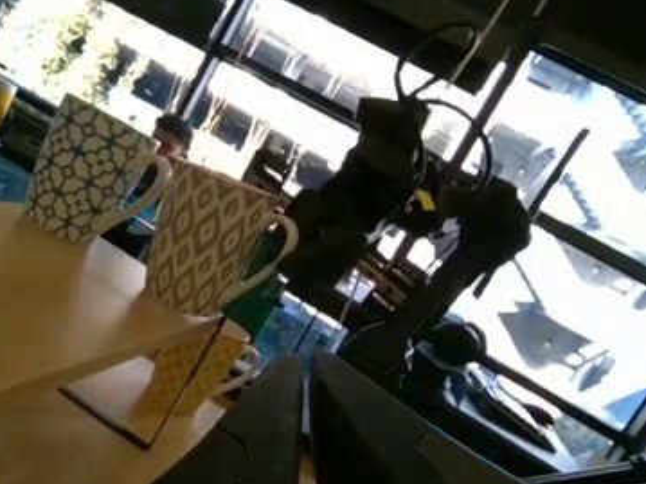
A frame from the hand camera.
Ignoring left-right and up-down, how far ahead of the fingers along the approach axis is the mug near column 94, row 159?
approx. 37.2cm

Estimate the distance from the fingertips to the handle near column 290, row 231.
approx. 34.9cm

Do I correct left or right to get aligned with the mug near column 94, row 159?
left

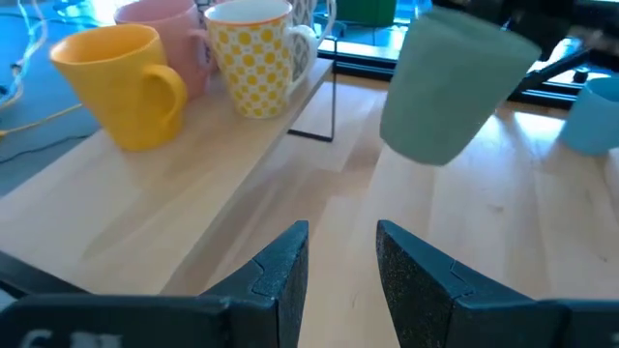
Ignoring left-right and up-down, how far ahead of the fingers along the approach axis is the pink mug near column 177, row 25?
approx. 26.5cm

Estimate the distance from the fingertips to the yellow mug near column 93, row 66.
approx. 25.8cm

Do I correct left or right to get aligned with the pink mug near column 177, row 25?
left

